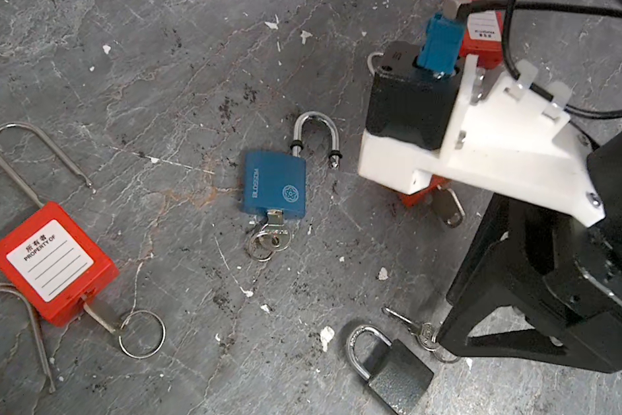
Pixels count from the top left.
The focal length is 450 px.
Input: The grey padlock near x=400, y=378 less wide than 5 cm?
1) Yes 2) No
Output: 1)
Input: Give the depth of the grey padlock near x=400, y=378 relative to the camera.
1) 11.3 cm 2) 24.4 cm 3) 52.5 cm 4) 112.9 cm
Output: 2)
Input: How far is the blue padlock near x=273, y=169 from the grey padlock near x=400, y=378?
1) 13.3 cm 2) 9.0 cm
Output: 1)
